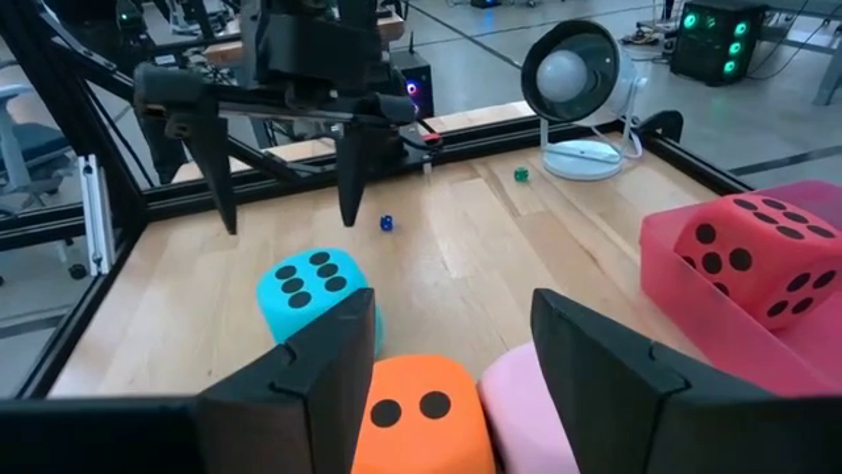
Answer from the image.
### If the orange die located at column 422, row 432 slid into the red die located at column 761, row 248, which way would the red die located at column 761, row 248 get knocked from the camera's view, right or left?
right

### Would a small move of the gripper to the camera's left take it farther from the pink die located at column 533, row 445?
yes

### If a plate must go to the right of both the pink die located at column 533, row 445 and the red die located at column 761, row 248 in the image, which one must it go beside, the red die located at column 761, row 248 or the pink die located at column 533, row 445?
the red die

